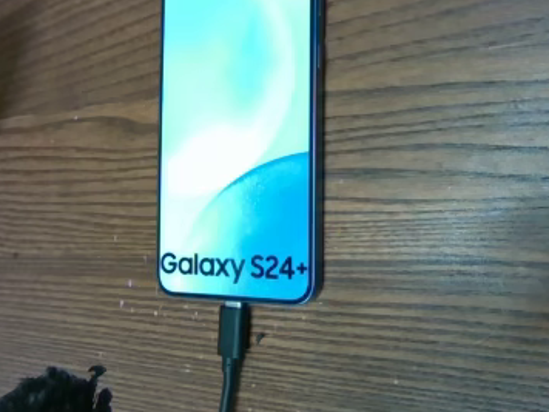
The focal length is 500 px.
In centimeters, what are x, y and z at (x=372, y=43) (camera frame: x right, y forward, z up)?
(3.8, 18.9, 6.2)

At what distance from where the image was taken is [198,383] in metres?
0.22

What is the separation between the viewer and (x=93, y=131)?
0.843 feet

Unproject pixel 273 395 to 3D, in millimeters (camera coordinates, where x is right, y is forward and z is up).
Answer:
(0, 203, -77)

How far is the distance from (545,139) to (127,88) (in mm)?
186

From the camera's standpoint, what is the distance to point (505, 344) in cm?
16.1

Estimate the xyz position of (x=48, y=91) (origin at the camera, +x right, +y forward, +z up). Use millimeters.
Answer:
(-115, 274, 59)

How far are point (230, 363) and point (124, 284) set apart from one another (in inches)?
2.68

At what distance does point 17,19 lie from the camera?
288 mm

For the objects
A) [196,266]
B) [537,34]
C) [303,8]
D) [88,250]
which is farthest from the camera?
[88,250]

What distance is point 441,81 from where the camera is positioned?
0.18m

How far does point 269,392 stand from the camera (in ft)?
0.67

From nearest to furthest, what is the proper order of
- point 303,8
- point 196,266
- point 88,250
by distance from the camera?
point 303,8 → point 196,266 → point 88,250

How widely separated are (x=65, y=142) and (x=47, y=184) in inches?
0.94

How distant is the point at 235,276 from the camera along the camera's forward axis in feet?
0.67

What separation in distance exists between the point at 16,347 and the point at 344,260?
19.0 centimetres

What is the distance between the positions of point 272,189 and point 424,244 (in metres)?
0.06

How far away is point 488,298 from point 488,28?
3.73 inches

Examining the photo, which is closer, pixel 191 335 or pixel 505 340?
pixel 505 340

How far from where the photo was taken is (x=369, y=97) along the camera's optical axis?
0.19m

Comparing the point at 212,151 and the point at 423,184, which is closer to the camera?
the point at 423,184

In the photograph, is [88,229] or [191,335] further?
[88,229]

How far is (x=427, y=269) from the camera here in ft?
0.57
